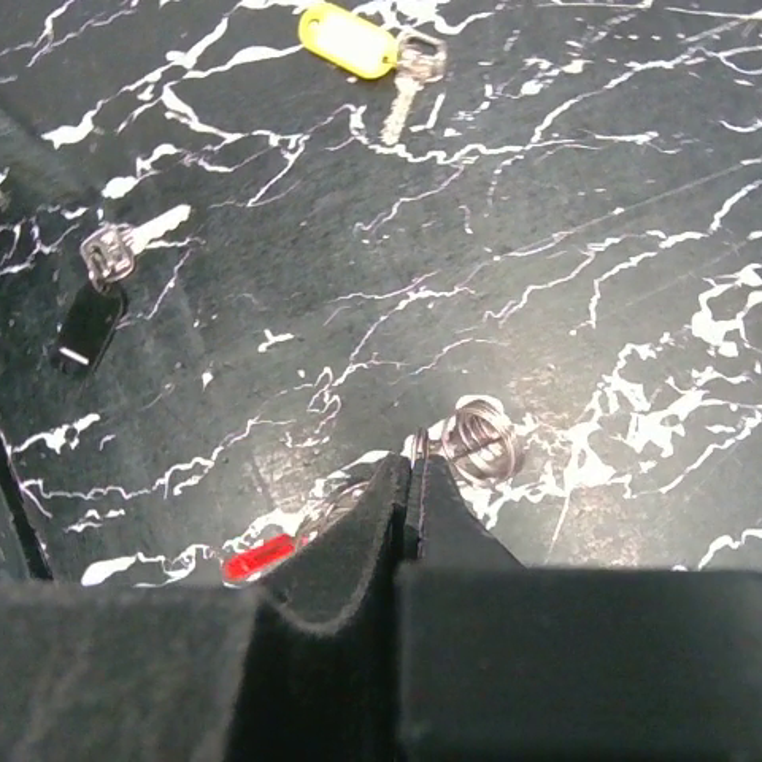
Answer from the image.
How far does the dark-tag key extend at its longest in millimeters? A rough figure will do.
roughly 44 millimeters
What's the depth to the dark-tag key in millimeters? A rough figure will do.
roughly 309 millimeters
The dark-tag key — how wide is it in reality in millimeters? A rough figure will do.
roughly 24 millimeters
